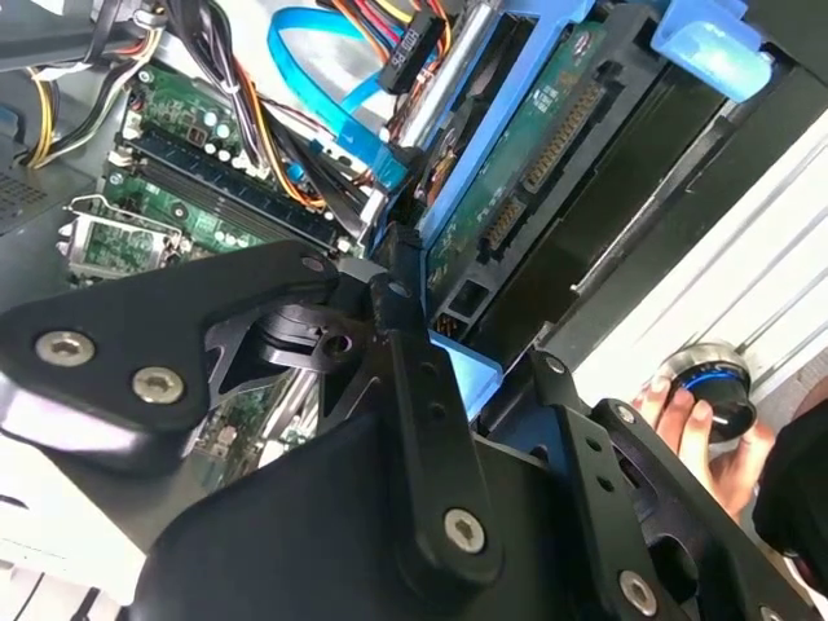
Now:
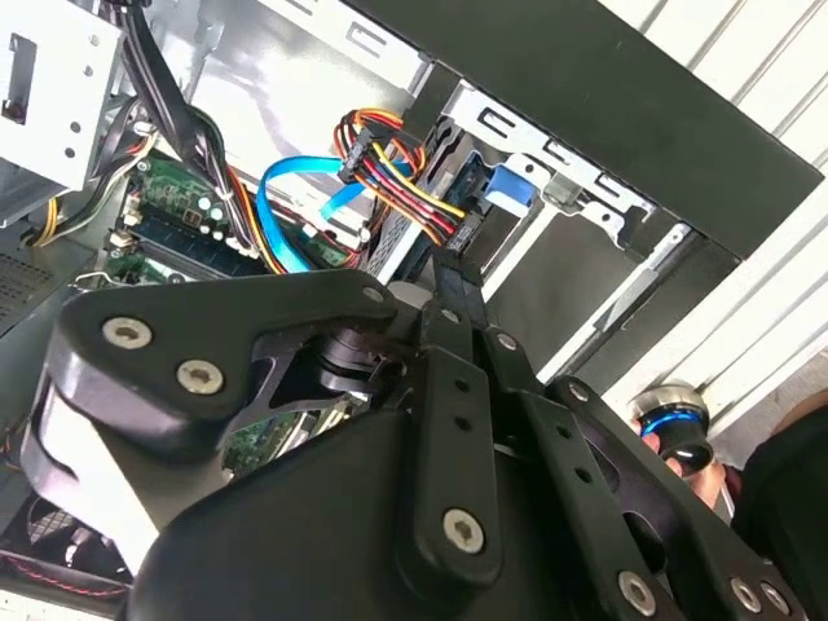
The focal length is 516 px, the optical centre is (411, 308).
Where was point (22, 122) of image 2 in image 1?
out of view
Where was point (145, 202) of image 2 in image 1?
[147, 119]
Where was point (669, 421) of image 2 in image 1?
[706, 379]
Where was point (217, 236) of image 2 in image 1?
[224, 156]
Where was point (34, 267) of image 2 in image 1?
[27, 185]
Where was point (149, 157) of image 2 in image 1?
[152, 65]
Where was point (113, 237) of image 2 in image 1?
[112, 155]
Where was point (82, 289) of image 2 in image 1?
[77, 214]
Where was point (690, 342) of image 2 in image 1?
[731, 293]
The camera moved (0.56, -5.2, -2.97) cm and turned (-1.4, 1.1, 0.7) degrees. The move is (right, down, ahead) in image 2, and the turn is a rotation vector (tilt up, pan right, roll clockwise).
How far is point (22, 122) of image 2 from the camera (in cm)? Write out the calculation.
Same point in image 1: out of view, so can't triangulate
Estimated depth ≈ 17.2 cm
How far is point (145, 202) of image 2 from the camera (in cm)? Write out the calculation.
Same point in image 1: (147, 119)
Lens distortion: small
Corrected for the turn = (147, 119) rotated by (1.4, -1.1, -0.7) degrees = (129, 106)
Parallax in y = 106 − 202 = -96 px
Pixels from centre = 106 − 308 = -202 px
Depth = (focal length × move down − pixels from centre × move ahead) / parallax = (516 × (-5.2) − (-202) × (-2.97)) / (-96) = (-2683.2 − 599.94) / (-96) = -3283.14 / (-96) = 34.2 cm
